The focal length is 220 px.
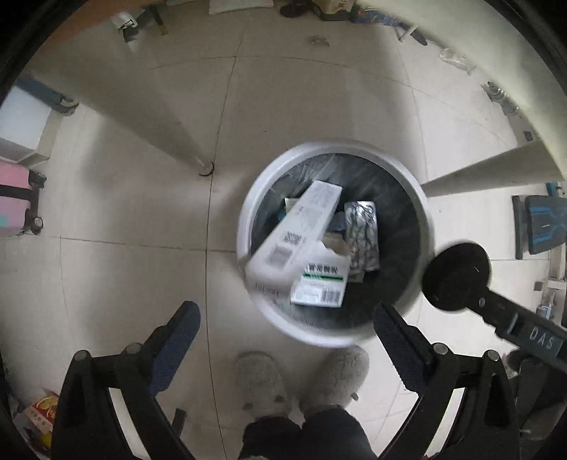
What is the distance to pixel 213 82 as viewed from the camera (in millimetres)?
513

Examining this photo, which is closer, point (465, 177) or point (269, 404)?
point (465, 177)

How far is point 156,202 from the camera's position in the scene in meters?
0.515

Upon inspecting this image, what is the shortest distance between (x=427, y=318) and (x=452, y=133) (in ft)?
2.146

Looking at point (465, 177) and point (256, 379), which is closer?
point (465, 177)

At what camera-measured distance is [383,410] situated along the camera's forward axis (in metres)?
0.582

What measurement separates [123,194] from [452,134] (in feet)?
3.655

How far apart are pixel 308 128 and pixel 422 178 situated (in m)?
0.370

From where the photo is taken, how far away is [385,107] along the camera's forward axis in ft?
1.774

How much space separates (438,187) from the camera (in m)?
0.416

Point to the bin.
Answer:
(247, 212)

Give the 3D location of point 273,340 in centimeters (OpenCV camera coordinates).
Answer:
(-4.2, 26.7, 54.9)

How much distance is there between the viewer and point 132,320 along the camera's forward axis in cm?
51.0

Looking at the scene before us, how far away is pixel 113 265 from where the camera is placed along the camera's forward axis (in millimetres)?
503

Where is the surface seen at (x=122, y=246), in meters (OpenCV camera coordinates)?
(-0.488, 0.014, 0.506)

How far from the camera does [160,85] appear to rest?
496 millimetres

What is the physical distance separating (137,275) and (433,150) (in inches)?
38.72

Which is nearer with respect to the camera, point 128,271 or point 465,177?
point 465,177
